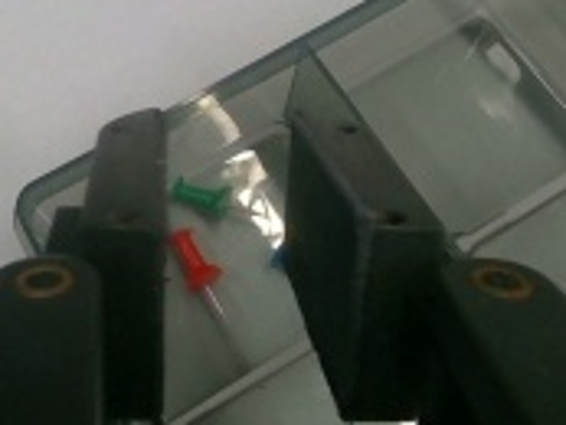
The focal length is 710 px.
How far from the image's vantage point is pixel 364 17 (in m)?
0.146

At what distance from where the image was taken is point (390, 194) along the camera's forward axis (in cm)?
8.2

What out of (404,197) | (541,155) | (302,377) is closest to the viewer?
(404,197)

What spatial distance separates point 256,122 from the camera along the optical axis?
16.5 centimetres

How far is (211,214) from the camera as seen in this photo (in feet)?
0.547

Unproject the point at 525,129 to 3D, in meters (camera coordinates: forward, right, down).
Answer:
(0.184, 0.058, -0.021)

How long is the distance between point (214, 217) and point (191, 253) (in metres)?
0.011

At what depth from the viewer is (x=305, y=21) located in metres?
0.186

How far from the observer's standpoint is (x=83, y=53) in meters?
0.177

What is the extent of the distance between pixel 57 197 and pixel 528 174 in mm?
116

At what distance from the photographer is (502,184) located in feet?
0.588

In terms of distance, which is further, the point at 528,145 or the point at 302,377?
the point at 528,145

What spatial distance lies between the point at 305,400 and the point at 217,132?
0.198 feet

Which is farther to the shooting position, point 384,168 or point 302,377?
point 302,377

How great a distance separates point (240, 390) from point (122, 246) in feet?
0.286

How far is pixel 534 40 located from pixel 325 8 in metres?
0.053

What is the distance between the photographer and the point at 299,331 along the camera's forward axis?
0.537ft

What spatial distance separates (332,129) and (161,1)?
0.350 feet

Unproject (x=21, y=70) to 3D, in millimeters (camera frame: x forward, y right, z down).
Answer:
(173, -67, -37)

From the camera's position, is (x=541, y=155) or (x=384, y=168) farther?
(x=541, y=155)

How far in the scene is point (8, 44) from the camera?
17.5 cm

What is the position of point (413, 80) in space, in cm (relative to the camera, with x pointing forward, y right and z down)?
(18.3, 3.2, -3.3)

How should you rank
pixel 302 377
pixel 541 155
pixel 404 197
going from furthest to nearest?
pixel 541 155, pixel 302 377, pixel 404 197
